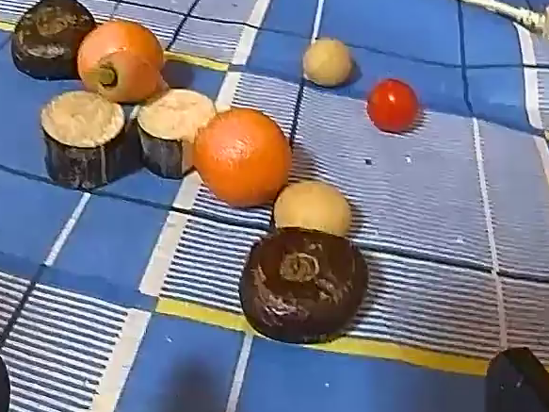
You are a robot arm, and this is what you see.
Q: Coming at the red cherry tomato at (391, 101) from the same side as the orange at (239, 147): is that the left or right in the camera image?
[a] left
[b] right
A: [a]
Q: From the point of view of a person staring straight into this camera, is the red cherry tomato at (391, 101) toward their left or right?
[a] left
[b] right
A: [a]
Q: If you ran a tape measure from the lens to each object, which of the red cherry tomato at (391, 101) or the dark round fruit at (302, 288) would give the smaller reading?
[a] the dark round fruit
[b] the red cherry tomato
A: [a]
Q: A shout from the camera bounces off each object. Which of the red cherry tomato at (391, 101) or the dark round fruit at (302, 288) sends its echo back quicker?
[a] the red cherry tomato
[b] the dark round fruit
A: [b]
